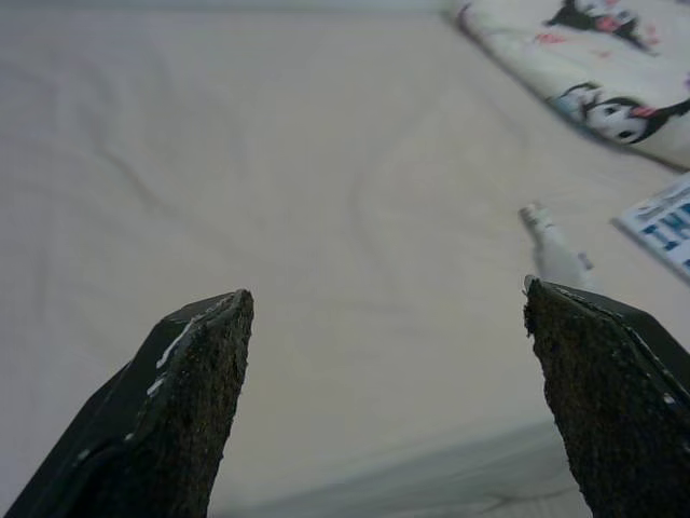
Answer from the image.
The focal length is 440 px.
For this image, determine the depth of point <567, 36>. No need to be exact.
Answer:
Along the camera's viewing axis, point <567, 36> is 83 cm out.
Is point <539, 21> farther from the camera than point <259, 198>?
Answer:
Yes.
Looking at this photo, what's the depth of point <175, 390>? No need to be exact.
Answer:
Along the camera's viewing axis, point <175, 390> is 6 cm out.
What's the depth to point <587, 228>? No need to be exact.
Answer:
The z-distance from the camera to point <587, 228> is 55 cm.
